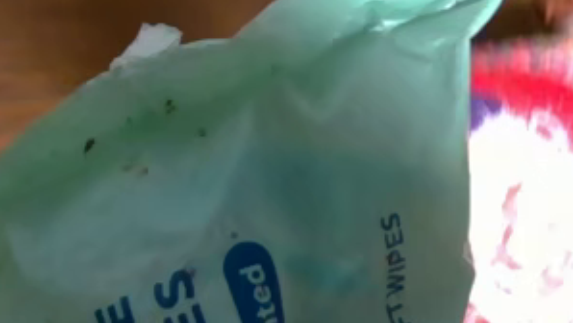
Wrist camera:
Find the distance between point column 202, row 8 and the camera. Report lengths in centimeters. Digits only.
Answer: 26
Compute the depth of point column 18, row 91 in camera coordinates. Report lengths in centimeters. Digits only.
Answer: 25
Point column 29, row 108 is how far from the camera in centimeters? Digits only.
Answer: 25
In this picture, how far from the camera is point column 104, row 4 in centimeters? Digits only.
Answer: 25
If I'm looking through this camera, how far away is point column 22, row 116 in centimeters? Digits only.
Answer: 25
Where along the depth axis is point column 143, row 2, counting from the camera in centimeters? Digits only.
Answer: 26
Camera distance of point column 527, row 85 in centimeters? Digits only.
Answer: 22
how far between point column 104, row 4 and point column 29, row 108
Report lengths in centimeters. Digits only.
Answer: 5
